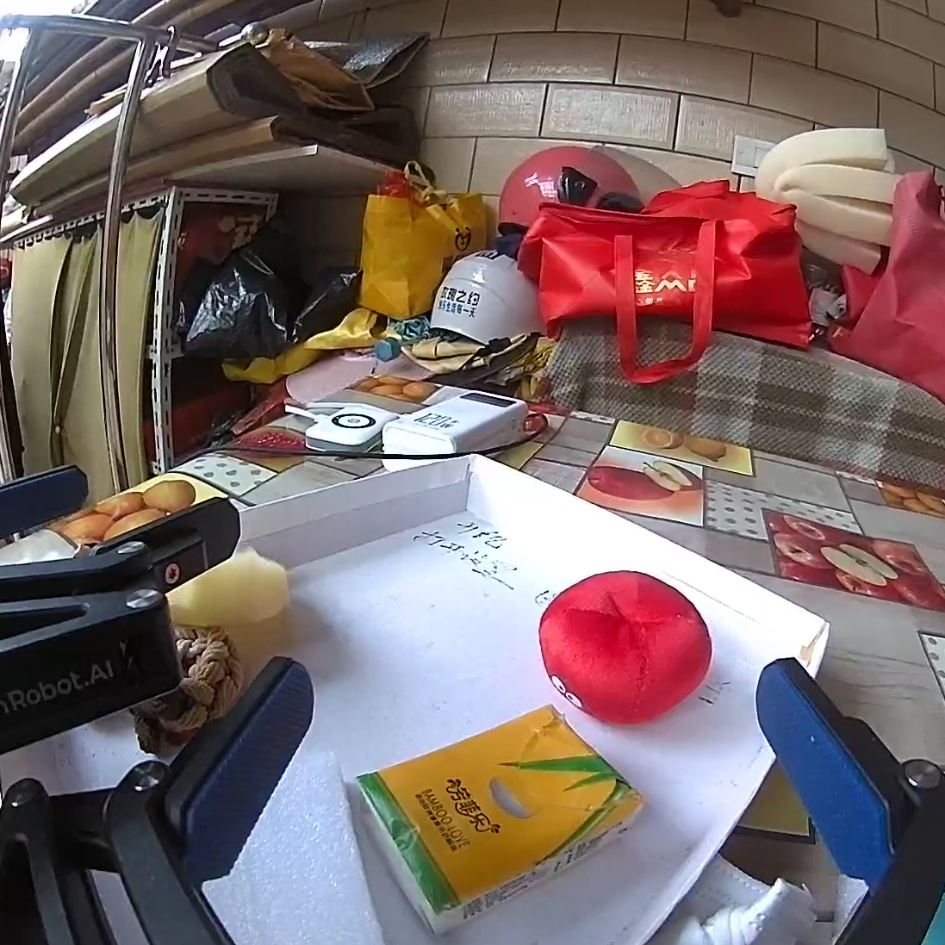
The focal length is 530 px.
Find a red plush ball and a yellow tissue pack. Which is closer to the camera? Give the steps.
Red plush ball: pixel (624, 644), depth: about 18.9 cm
Yellow tissue pack: pixel (480, 819), depth: about 13.0 cm
Compare the depths: 13.0 < 18.9
Closer: yellow tissue pack
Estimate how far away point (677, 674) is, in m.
0.187
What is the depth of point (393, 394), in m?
0.603
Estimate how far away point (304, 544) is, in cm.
27.7
